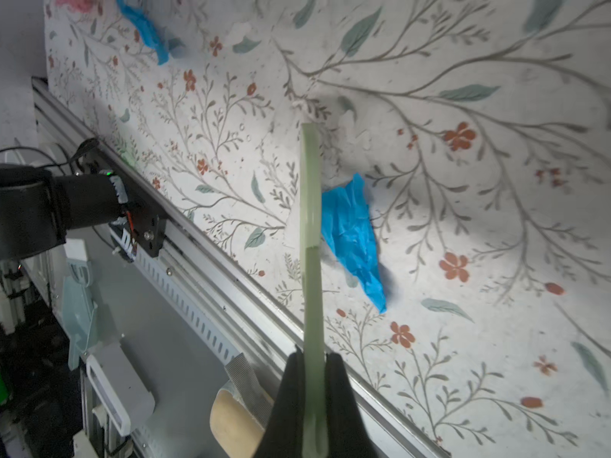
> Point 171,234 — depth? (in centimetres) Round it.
Maybe 33 cm.
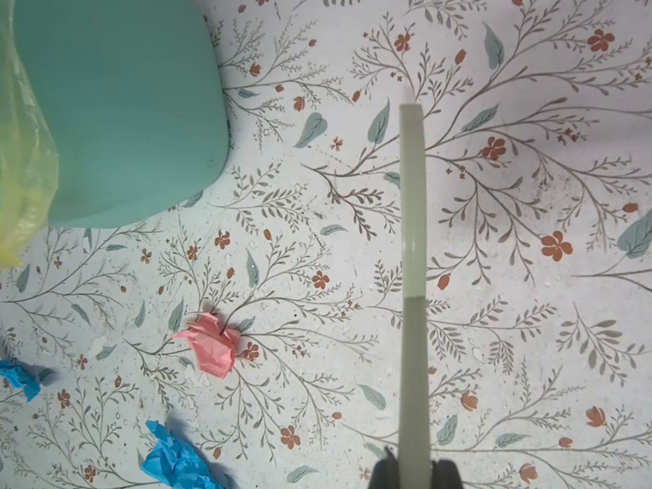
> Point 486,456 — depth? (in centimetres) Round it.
Maybe 25 cm.
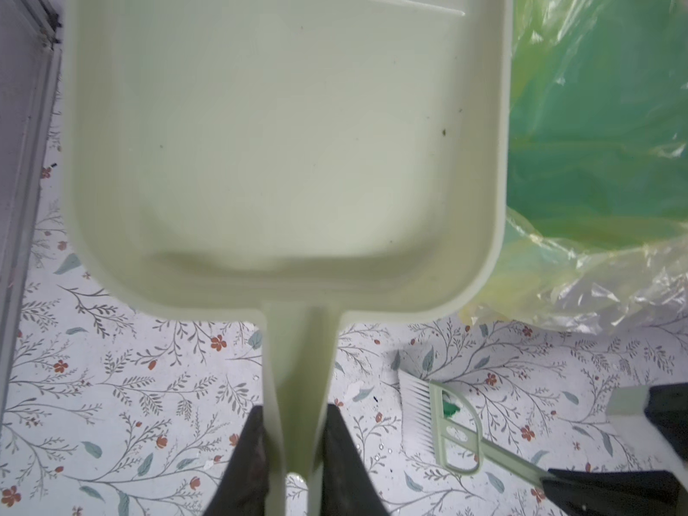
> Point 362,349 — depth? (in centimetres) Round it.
Maybe 39 cm.
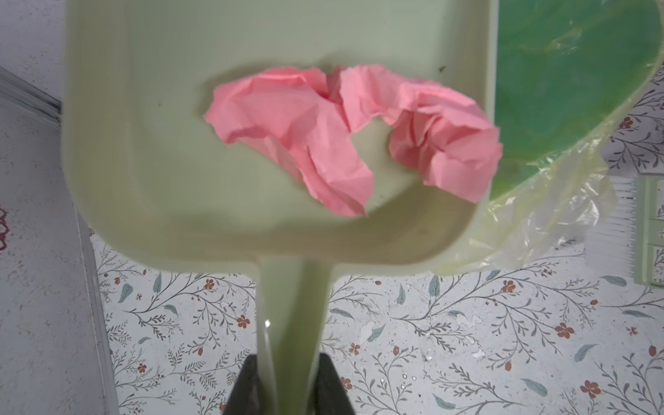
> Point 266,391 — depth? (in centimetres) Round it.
Maybe 8 cm.
